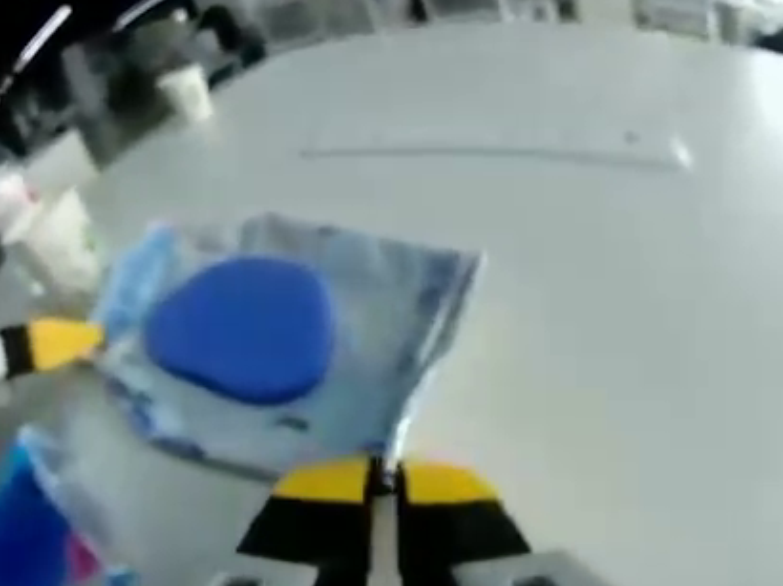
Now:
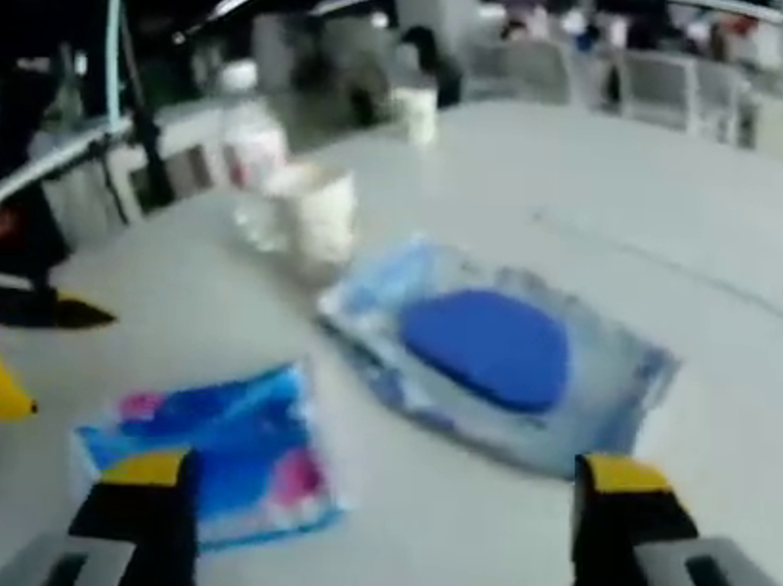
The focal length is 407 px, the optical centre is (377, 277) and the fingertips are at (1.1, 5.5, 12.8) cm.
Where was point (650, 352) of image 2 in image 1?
[434, 265]
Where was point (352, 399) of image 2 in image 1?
[117, 441]
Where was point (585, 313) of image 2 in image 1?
[346, 244]
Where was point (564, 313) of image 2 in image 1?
[319, 255]
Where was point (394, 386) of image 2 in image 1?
[143, 417]
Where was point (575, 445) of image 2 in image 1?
[349, 434]
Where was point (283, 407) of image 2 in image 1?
[32, 481]
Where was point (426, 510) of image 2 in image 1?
[199, 562]
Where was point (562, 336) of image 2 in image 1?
[318, 287]
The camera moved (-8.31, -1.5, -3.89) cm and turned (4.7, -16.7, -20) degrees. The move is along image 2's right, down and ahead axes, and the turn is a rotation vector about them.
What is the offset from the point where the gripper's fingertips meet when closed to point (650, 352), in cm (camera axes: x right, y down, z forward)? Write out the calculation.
Match in image 1: (434, 265)
Lens distortion: too large to triangulate
Depth by eye ≈ 19.0 cm
Right of the camera ≈ 15.4 cm
Down from the camera ≈ 4.2 cm
Offset = (right, down, depth) - fingertips = (15.4, 4.2, 19.0) - (1.1, 5.5, 12.8) = (14.3, -1.3, 6.2) cm
Between the fingers? no
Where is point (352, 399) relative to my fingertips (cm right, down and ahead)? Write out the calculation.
Match in image 1: (117, 441)
Lens distortion: too large to triangulate
Depth by eye ≈ 21.6 cm
Right of the camera ≈ -1.4 cm
Down from the camera ≈ 6.7 cm
Offset = (right, down, depth) - fingertips = (-1.4, 6.7, 21.6) - (1.1, 5.5, 12.8) = (-2.5, 1.2, 8.8) cm
Between the fingers? no
